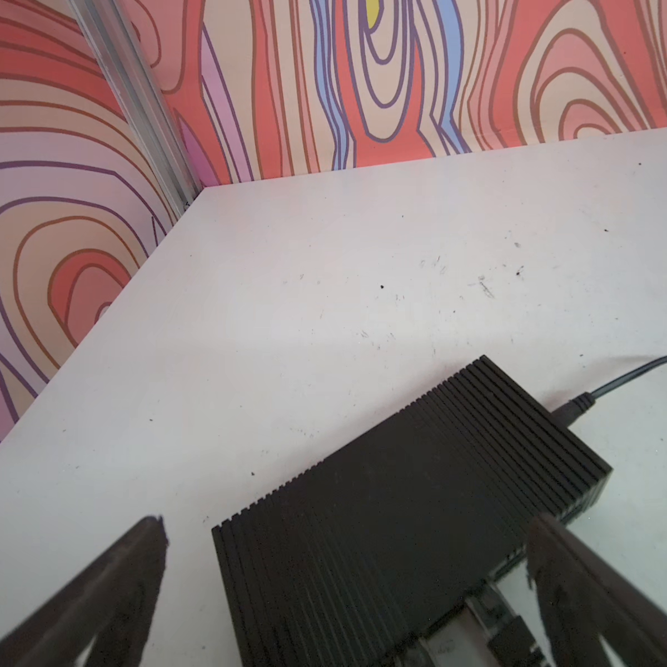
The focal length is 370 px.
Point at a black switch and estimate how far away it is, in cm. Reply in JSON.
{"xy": [416, 490], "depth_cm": 14.4}
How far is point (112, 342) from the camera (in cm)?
28.9
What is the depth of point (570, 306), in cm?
22.7
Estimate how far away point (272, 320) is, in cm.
27.2
